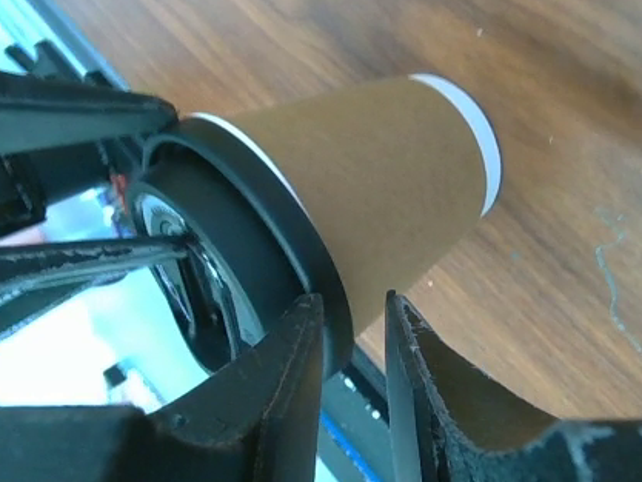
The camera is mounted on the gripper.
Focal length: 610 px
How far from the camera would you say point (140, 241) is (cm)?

Approximately 16.4 cm

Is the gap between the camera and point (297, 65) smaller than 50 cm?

Yes

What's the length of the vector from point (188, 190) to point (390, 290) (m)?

Approximately 0.063 m

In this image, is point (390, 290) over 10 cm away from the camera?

Yes

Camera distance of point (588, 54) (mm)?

Approximately 169 mm

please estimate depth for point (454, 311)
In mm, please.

Approximately 268 mm

